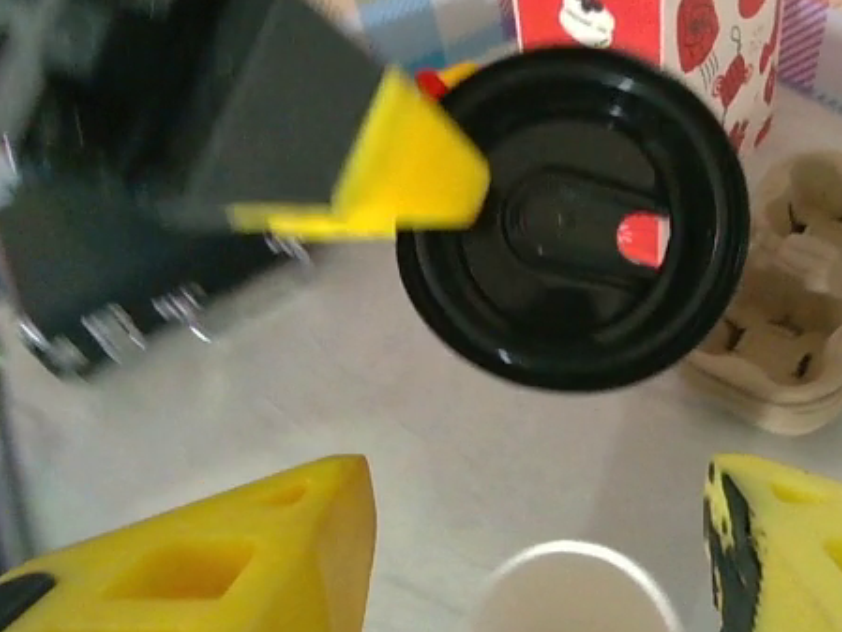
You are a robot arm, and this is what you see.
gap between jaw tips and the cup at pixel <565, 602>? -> 273 millimeters
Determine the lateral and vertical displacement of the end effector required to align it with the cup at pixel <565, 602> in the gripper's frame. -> Right: 15 millimeters / down: 227 millimeters
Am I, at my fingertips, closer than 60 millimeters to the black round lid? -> No
